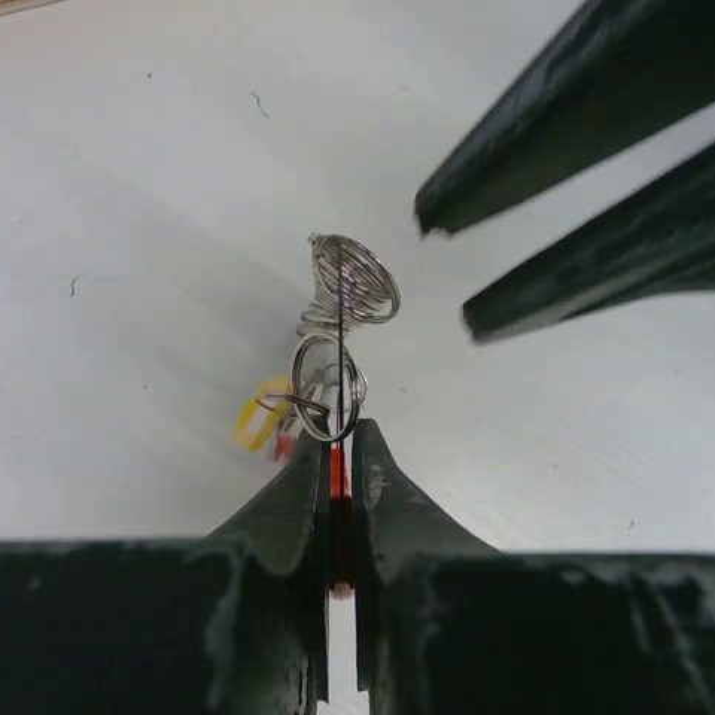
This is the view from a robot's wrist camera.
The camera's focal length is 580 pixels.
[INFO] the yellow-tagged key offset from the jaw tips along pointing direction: 5.7 cm
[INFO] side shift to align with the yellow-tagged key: left 3.5 cm
